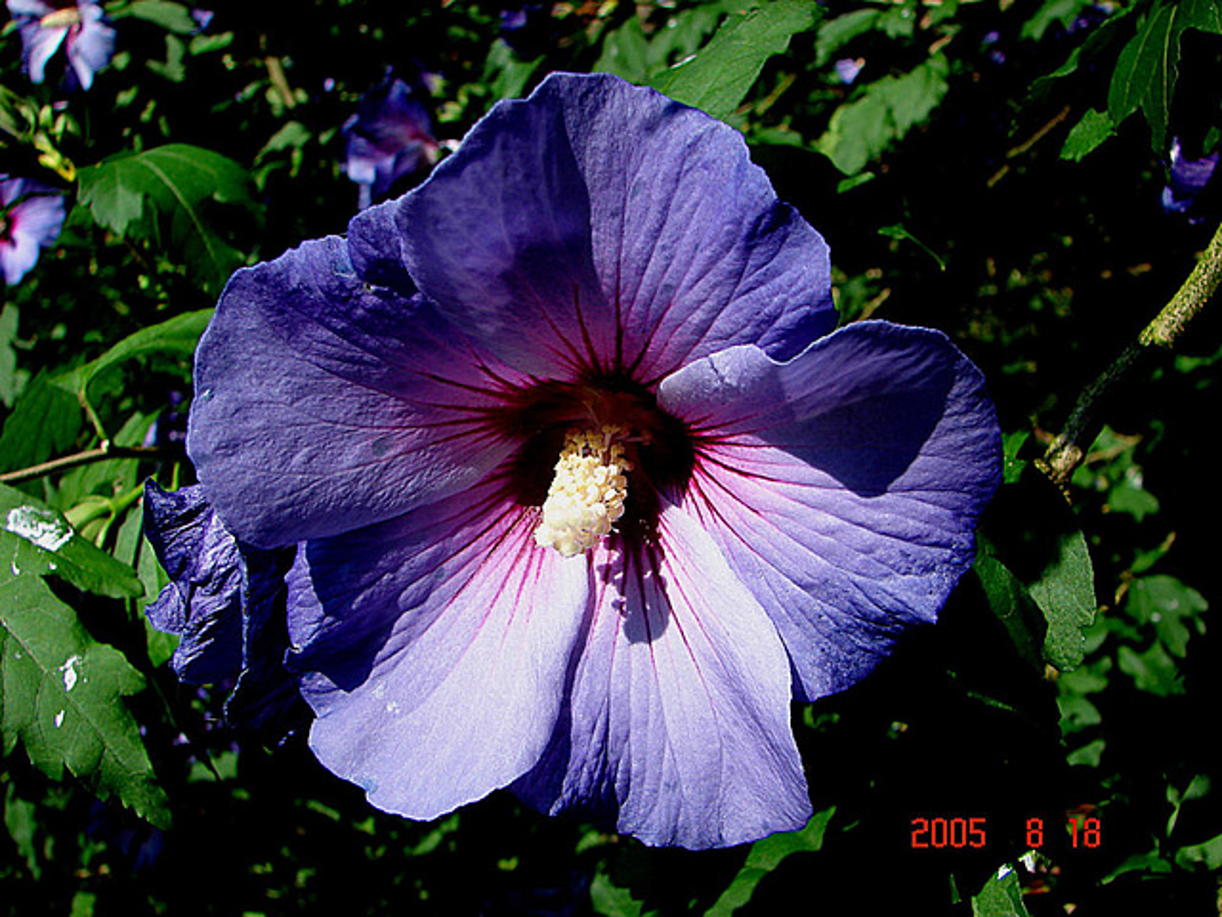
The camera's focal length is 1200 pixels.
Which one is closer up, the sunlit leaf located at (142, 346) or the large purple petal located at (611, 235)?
the large purple petal
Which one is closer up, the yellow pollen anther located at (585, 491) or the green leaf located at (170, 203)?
the yellow pollen anther
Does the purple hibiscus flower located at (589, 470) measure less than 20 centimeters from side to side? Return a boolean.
true
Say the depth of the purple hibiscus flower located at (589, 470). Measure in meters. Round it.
0.15 meters
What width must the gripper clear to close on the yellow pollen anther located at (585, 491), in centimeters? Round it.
1 centimeter
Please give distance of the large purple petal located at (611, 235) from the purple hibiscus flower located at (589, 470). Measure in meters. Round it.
0.03 meters
